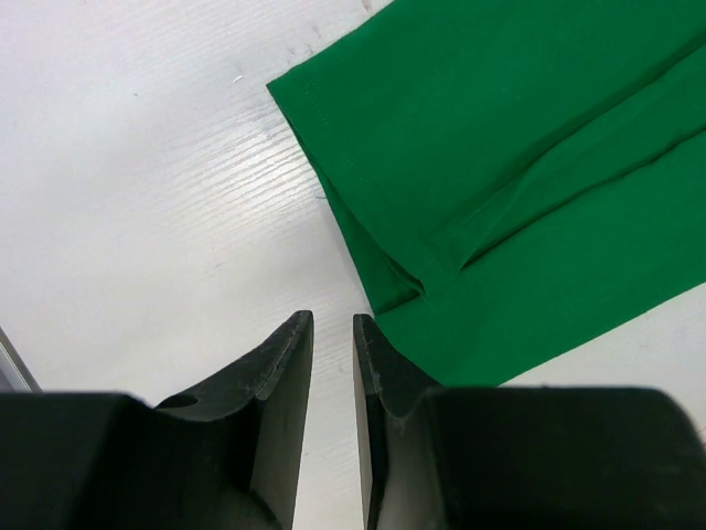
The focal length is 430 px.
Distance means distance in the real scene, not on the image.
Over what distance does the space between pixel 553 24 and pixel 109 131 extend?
0.248 m

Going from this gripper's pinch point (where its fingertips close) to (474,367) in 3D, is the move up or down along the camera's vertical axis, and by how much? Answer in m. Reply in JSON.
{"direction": "down", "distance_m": 0.041}

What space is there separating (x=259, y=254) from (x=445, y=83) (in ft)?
0.459

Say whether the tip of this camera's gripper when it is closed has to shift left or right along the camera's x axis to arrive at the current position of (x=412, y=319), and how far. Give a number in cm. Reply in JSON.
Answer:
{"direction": "right", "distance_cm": 4.3}

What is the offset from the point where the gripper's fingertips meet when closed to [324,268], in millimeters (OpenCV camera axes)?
(-9, -19, 105)

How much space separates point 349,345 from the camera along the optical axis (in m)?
0.264

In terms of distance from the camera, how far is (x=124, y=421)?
0.116ft

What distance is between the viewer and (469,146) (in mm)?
237

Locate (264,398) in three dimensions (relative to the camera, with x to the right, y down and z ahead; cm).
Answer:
(-1.5, 2.2, 7.7)

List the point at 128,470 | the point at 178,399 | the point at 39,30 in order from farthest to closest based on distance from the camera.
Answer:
1. the point at 39,30
2. the point at 178,399
3. the point at 128,470

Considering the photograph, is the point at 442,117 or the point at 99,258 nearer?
the point at 442,117

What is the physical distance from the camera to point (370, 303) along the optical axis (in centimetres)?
25.6

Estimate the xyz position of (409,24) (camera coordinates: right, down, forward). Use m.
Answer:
(0.032, -0.130, 0.224)

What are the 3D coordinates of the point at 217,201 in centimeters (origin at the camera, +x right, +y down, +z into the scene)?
(-7.5, -4.0, 24.7)

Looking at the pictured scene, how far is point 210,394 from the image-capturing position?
0.253ft

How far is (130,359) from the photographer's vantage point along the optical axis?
0.876 ft

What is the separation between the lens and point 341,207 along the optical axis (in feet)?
0.803

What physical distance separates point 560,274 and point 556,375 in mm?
66

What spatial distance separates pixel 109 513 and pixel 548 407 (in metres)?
0.036

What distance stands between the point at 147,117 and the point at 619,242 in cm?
27.8

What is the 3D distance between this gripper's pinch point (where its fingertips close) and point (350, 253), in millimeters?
105

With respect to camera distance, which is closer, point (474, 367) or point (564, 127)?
point (564, 127)

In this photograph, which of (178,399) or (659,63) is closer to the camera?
(178,399)

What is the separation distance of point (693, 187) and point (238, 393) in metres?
0.278

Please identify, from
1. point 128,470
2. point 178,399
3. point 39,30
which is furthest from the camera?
point 39,30

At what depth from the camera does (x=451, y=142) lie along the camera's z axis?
0.236 meters

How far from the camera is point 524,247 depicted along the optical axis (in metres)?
0.248
